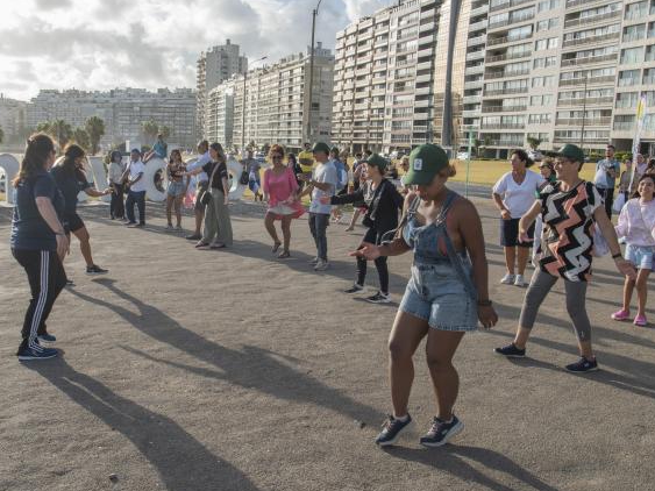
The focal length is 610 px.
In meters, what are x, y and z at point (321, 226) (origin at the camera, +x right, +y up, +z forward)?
(-0.10, 0.31, 9.94)

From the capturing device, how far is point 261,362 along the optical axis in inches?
214

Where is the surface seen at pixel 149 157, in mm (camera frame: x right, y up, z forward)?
(-4628, 2274, 15764)

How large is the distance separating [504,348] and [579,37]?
245ft

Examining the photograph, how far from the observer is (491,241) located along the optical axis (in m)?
14.3

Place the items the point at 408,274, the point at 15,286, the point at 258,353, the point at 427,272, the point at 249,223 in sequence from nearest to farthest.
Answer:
1. the point at 427,272
2. the point at 258,353
3. the point at 15,286
4. the point at 408,274
5. the point at 249,223

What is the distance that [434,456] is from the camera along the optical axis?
378 centimetres

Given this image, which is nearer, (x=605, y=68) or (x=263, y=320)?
(x=263, y=320)

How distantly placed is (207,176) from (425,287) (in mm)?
8942

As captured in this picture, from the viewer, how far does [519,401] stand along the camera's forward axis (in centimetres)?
470

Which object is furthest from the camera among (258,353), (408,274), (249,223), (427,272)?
(249,223)

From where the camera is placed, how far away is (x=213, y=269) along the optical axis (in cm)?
989

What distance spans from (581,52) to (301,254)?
69593mm

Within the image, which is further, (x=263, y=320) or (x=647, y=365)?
(x=263, y=320)

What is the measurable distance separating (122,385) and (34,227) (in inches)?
66.9

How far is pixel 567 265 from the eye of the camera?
17.8ft

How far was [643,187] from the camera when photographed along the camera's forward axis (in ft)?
23.4

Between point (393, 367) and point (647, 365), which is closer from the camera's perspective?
point (393, 367)

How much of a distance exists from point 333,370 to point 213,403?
3.93 feet

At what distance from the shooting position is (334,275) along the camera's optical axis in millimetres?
9749

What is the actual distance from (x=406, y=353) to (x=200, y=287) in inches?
207

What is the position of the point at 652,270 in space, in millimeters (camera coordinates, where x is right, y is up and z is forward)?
(3697, -289, 7059)

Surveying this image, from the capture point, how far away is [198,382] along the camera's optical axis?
194 inches
